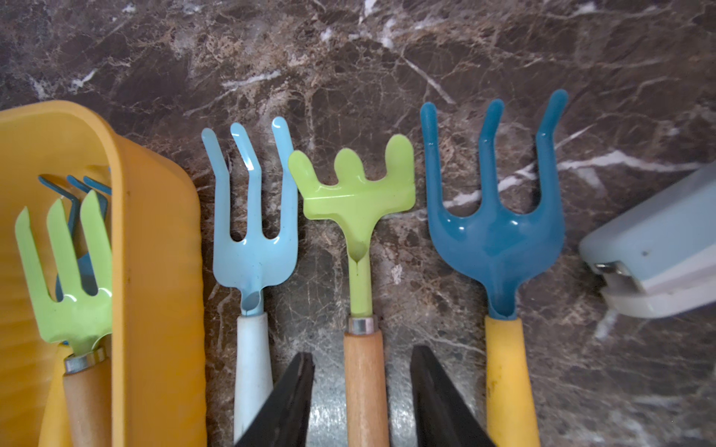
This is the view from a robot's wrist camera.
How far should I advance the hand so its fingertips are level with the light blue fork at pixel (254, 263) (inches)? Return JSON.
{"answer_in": 2.9}
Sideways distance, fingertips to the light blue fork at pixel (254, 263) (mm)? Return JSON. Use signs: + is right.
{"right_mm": -67}
